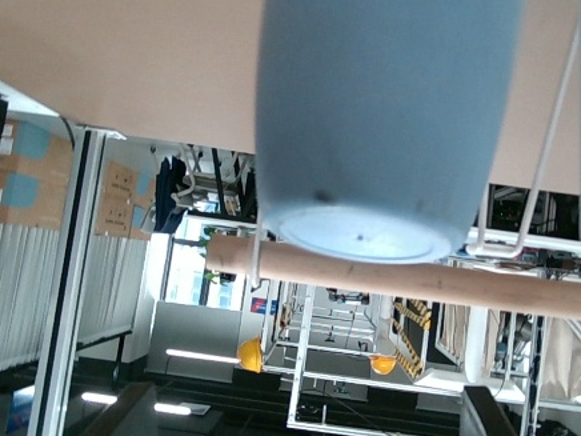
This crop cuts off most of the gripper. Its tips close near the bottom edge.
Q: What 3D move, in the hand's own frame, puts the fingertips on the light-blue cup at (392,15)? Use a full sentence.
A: The gripper-frame move from the fingertips to the light-blue cup is 21 mm right, 109 mm up and 50 mm back.
